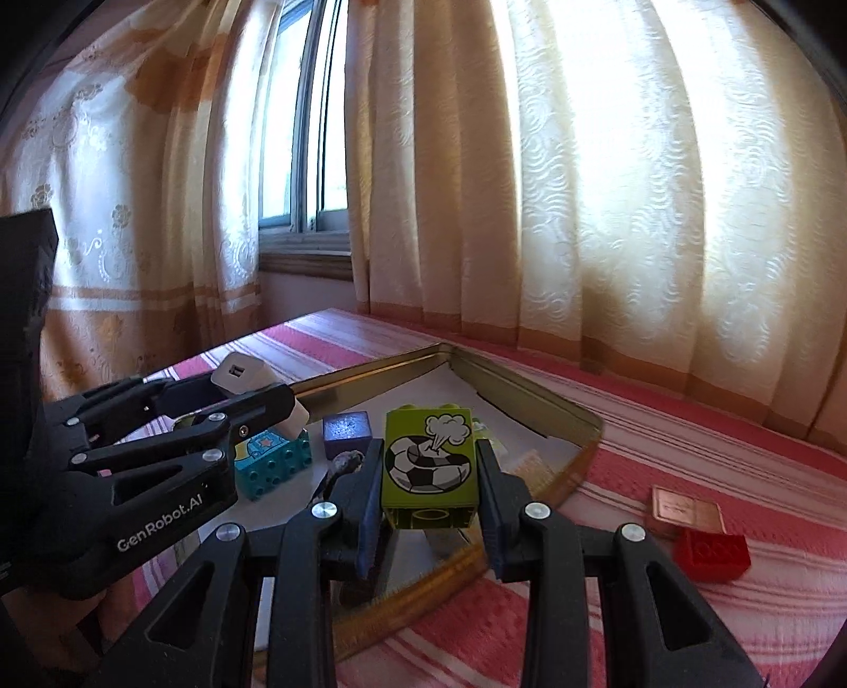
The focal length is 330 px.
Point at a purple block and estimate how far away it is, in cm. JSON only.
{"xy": [346, 432], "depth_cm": 24.6}
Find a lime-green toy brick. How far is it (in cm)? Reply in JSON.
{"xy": [430, 464], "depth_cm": 10.2}
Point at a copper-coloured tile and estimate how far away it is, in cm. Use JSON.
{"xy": [685, 510], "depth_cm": 16.7}
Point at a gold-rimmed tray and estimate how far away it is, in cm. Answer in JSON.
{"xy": [529, 394], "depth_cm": 28.1}
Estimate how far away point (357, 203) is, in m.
0.53
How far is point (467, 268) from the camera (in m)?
0.45
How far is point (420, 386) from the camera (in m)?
0.33
